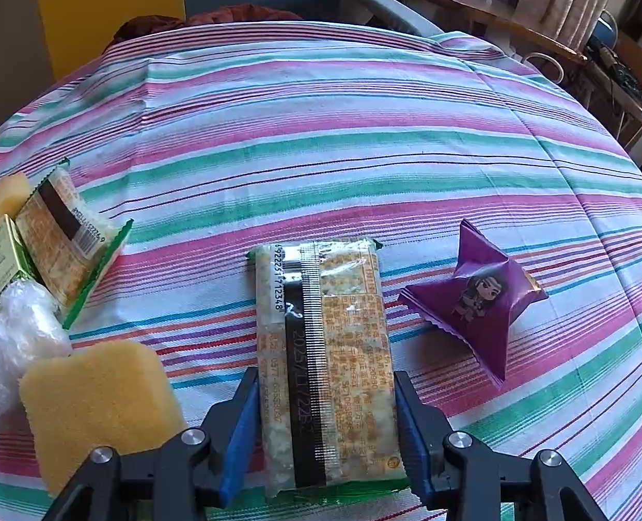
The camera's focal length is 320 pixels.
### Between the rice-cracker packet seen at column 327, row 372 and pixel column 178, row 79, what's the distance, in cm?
27.1 centimetres

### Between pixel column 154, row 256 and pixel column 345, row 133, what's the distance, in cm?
13.8 centimetres

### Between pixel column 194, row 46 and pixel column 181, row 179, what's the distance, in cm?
20.8 centimetres

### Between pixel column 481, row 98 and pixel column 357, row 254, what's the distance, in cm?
24.0 centimetres

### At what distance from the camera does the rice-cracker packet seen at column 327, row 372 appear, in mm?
That's 106 millimetres.

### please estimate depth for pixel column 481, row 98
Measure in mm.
That's 251 millimetres.

